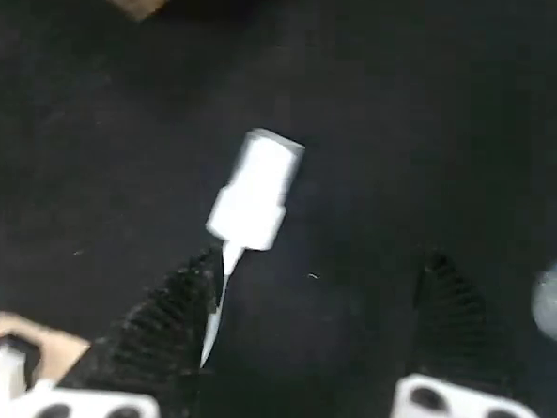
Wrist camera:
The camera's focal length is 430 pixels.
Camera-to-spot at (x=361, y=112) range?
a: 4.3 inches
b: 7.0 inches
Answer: b: 7.0 inches
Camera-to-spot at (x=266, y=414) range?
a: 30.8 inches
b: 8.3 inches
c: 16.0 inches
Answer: b: 8.3 inches
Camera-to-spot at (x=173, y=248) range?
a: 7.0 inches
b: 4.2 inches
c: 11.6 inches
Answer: a: 7.0 inches
